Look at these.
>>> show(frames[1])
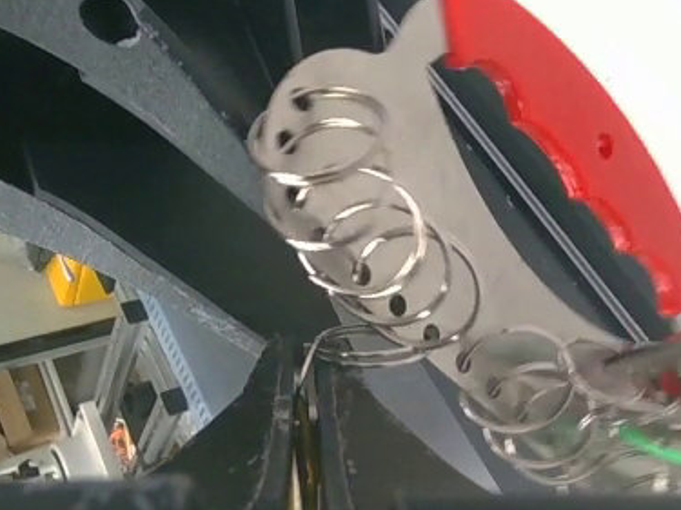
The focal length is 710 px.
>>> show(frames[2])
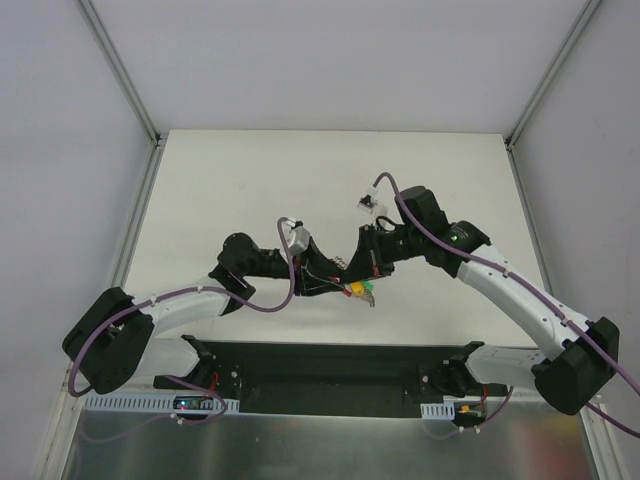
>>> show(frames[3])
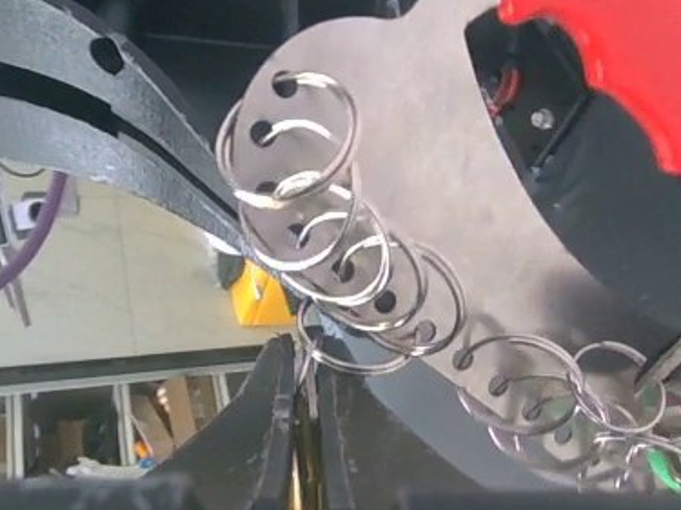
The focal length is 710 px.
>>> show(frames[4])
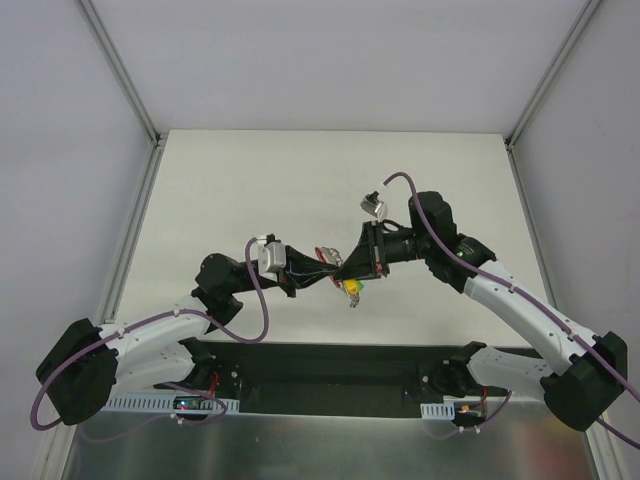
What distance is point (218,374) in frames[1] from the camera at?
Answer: Somewhere near 70.2 cm.
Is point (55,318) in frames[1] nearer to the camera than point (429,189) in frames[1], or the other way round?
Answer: It's point (429,189) in frames[1].
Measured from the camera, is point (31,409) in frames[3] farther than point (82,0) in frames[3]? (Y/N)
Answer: Y
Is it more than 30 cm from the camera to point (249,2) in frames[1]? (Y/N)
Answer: N
